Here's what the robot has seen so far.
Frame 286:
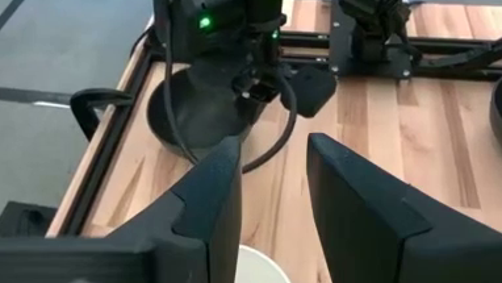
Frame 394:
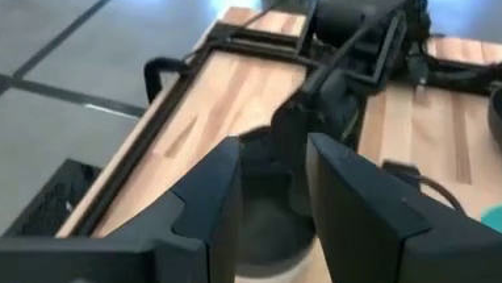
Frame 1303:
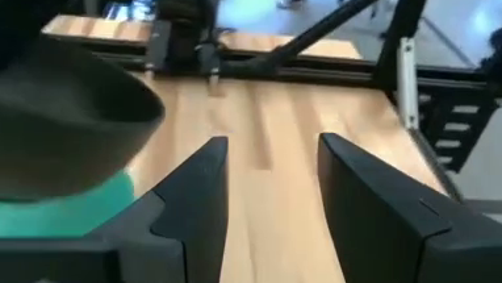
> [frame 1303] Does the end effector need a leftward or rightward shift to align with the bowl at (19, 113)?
Left
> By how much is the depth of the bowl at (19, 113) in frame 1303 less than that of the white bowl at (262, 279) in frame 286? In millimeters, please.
246 millimeters
